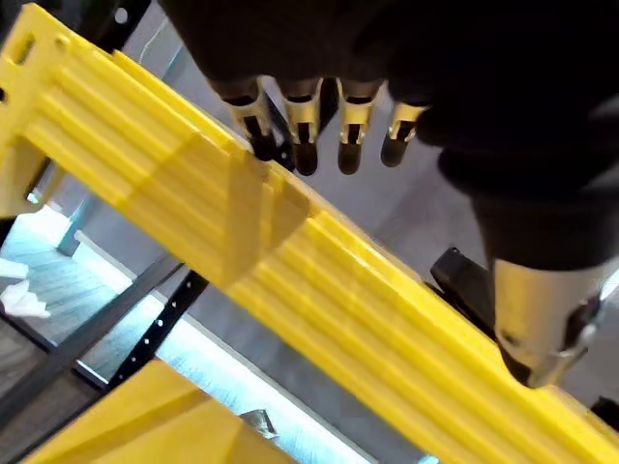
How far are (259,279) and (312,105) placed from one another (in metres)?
0.083

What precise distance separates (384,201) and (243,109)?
0.720 meters

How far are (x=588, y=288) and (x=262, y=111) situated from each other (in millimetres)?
110

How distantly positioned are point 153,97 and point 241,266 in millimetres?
87

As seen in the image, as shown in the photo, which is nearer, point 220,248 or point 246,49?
point 246,49

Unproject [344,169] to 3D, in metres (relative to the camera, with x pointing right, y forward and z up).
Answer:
(0.017, 0.186, 0.049)

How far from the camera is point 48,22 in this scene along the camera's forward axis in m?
0.131

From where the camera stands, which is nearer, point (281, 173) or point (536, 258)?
point (536, 258)

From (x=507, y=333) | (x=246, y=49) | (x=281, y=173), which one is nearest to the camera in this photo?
(x=246, y=49)

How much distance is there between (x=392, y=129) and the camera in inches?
6.02

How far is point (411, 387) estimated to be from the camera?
0.143 metres

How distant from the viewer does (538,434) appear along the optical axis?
0.461 feet

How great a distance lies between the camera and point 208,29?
61mm

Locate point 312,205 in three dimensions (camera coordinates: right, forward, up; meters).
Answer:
(-0.002, 0.139, 0.020)

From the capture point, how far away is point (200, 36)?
64 mm

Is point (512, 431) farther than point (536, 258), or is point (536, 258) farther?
point (512, 431)

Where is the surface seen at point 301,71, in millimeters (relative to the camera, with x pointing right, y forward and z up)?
(-3, 63, 37)

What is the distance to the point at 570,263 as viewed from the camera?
0.059 m

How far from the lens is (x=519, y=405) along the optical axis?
13.7cm

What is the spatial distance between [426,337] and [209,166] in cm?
12.6

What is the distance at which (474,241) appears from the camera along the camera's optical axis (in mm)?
790

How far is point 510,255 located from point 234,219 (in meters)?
0.110

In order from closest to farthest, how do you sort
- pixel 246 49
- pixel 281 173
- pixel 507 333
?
pixel 246 49 → pixel 507 333 → pixel 281 173
